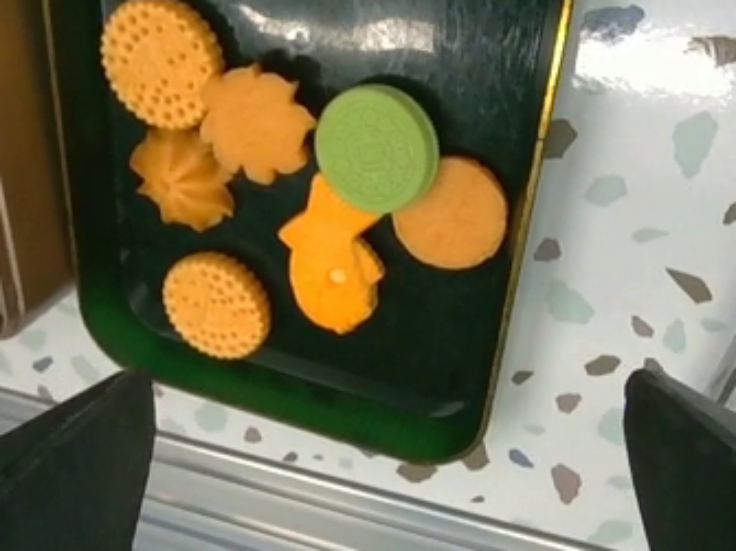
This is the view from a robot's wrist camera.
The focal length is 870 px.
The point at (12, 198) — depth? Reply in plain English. Roughly 32.7 centimeters from the viewpoint.
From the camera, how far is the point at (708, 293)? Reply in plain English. The point at (708, 293) sits about 29.3 centimeters away.
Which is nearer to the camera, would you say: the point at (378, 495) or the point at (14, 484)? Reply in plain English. The point at (14, 484), I think.
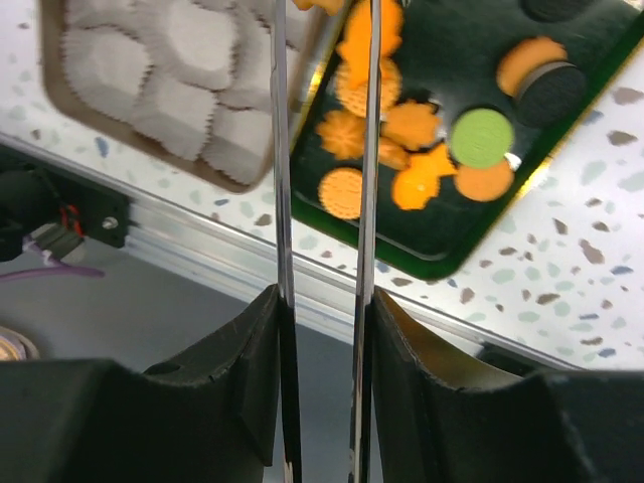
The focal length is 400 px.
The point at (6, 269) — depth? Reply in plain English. Roughly 51.1 centimeters from the viewpoint.
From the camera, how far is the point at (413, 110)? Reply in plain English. The point at (413, 110) sits about 28.9 centimeters away.
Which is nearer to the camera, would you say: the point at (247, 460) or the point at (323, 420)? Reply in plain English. The point at (247, 460), I think.
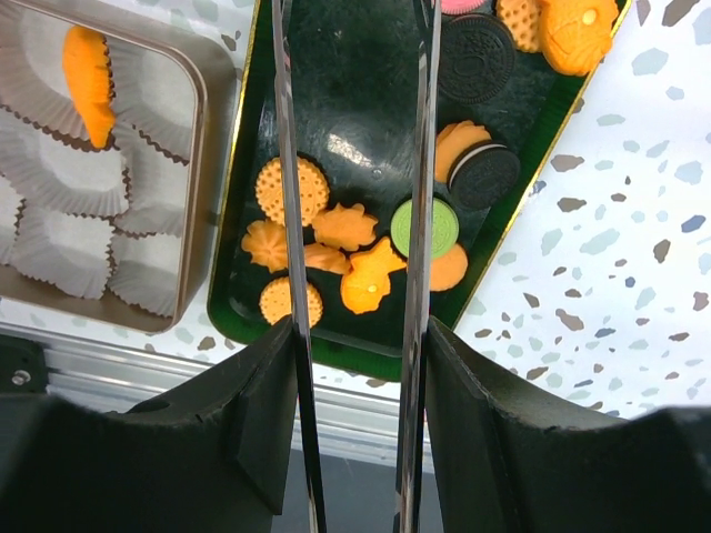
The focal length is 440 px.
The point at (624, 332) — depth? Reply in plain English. Roughly 35.4 centimeters from the viewpoint.
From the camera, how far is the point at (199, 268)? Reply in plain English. The point at (199, 268) sits about 30.3 centimeters away.
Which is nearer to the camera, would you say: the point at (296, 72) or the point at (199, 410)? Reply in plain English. The point at (199, 410), I think.
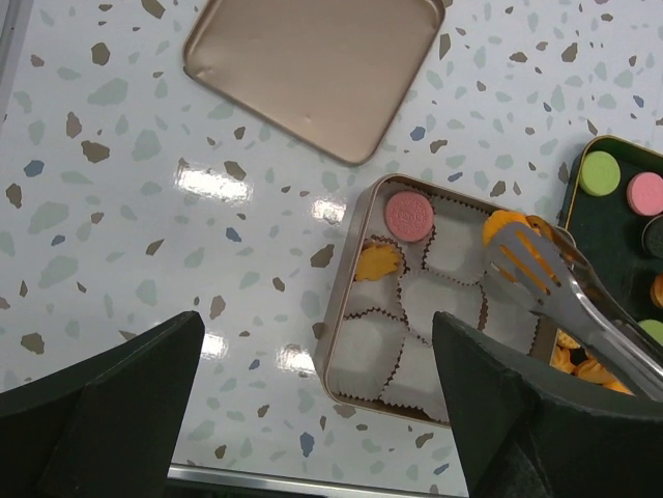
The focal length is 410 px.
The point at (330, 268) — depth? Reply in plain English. Roughly 36.1 centimeters from the viewpoint.
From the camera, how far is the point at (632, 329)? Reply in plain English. The point at (632, 329) sits about 24.1 centimeters away.
